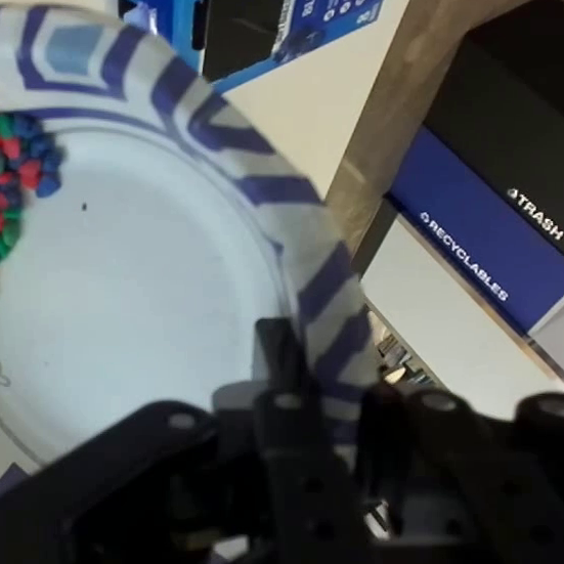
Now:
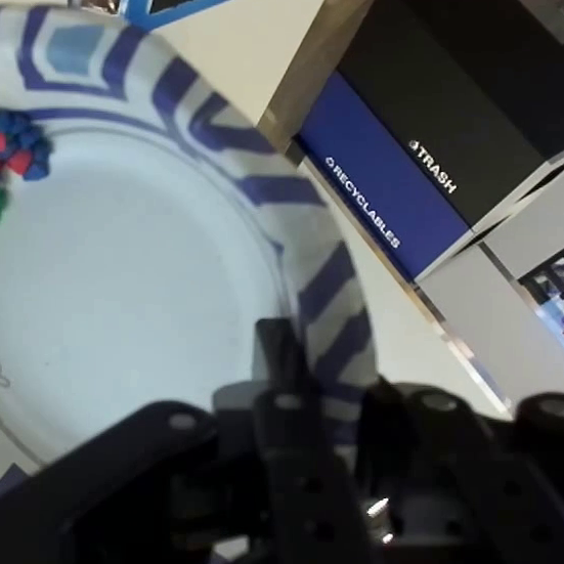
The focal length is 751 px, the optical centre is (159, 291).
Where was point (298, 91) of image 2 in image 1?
[384, 149]
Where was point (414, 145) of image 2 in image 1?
[513, 193]
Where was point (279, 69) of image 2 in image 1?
[346, 128]
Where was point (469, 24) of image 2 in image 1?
[559, 66]
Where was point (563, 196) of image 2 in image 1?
out of view
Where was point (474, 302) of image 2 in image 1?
out of view
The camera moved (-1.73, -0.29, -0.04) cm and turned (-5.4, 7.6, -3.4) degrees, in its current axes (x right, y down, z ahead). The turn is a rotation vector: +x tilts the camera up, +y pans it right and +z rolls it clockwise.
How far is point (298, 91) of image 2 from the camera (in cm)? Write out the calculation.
Match in image 1: (384, 149)
Lens distortion: small
Corrected for the turn = (384, 149) rotated by (5.4, -7.6, 3.4) degrees = (293, 90)
Shift in x = 293 - 298 = -5 px, too small to triangulate
Estimated depth ≈ 263.0 cm
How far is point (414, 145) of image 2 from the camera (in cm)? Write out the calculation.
Match in image 1: (513, 193)
Lens distortion: small
Corrected for the turn = (513, 193) rotated by (5.4, -7.6, 3.4) degrees = (409, 145)
Shift in x = 409 - 414 = -5 px, too small to triangulate
Estimated depth ≈ 248.3 cm
